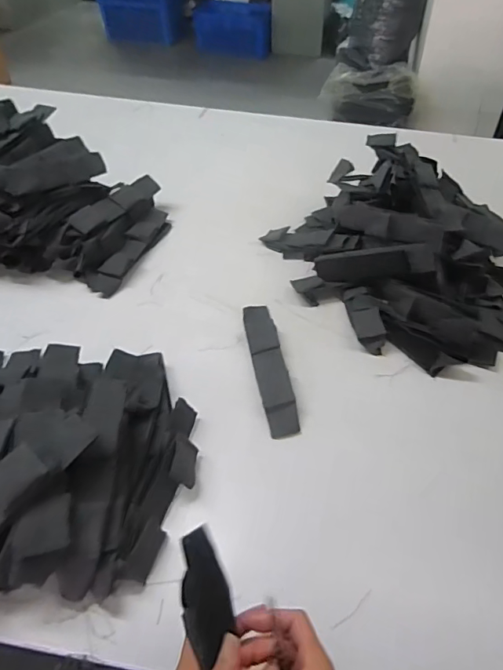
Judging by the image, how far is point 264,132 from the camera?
1204 millimetres

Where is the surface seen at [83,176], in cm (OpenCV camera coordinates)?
(-31.8, -31.0, 88.3)

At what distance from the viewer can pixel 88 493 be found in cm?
54.0

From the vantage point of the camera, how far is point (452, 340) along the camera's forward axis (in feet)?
2.189

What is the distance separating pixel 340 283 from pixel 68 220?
499mm

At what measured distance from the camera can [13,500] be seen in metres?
0.503

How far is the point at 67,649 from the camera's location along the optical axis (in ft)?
1.716

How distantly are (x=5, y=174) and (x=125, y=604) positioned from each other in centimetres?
65.4

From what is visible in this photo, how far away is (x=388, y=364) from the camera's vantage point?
0.697 metres

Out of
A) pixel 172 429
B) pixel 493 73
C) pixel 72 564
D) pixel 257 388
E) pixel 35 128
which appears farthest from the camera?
pixel 493 73

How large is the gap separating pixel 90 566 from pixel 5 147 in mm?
674

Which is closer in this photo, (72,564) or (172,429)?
(72,564)

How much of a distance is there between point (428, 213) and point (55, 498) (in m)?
0.654

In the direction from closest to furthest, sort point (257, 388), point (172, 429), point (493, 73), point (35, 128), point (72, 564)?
point (72, 564)
point (172, 429)
point (257, 388)
point (35, 128)
point (493, 73)

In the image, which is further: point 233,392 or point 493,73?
point 493,73

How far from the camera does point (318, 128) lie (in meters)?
1.222

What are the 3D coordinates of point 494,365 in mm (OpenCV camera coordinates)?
(381, 46, 682)

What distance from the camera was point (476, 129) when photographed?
7.526 ft

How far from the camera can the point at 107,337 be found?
0.773m

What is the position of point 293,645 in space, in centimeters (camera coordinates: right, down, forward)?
(3.6, 24.0, 39.0)

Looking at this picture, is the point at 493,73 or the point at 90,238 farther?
the point at 493,73

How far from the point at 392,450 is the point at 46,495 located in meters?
0.408

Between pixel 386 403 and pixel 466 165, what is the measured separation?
35.40 inches
